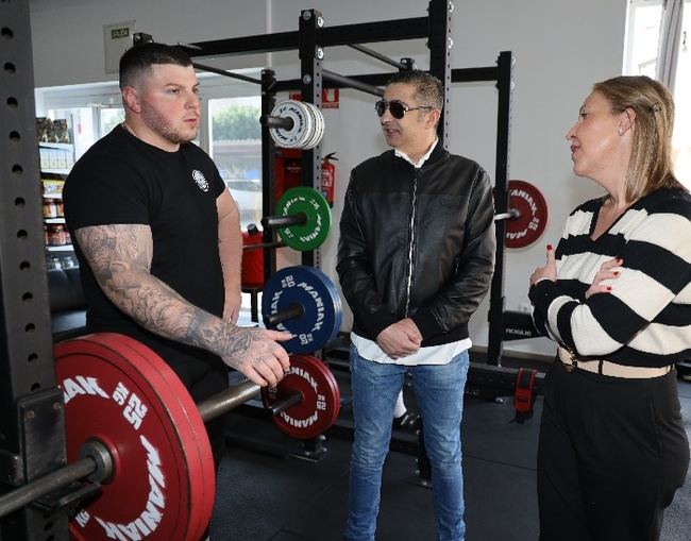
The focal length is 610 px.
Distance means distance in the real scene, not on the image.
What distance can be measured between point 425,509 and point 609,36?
2.89 m

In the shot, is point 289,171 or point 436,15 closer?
point 436,15

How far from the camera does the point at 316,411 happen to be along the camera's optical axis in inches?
92.1

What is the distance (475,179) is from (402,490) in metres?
1.26

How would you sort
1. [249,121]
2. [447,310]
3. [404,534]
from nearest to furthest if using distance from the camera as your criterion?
[447,310]
[404,534]
[249,121]

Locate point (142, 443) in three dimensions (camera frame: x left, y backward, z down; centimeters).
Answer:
(27, -80, 23)

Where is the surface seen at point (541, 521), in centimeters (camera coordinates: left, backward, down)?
(-43, -133, 55)

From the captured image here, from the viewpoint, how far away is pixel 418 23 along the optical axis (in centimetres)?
213

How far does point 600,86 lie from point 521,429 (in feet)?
6.72

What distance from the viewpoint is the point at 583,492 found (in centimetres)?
121

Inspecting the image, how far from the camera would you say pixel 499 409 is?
3.15 metres

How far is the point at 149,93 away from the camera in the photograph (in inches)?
52.1

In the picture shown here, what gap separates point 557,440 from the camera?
125 centimetres

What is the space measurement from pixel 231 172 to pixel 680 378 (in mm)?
3592

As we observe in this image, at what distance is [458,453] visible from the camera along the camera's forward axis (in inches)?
67.2

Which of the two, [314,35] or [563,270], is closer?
[563,270]

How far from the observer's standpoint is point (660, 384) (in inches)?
43.9

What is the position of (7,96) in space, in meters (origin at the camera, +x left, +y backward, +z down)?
(0.36, -0.64, -0.18)

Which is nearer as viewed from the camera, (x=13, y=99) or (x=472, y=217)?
(x=13, y=99)

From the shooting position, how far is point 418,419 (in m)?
2.88

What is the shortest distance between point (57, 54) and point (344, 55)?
283 cm

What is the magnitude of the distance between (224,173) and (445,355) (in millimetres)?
3785

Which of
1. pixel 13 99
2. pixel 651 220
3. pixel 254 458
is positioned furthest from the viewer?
pixel 254 458
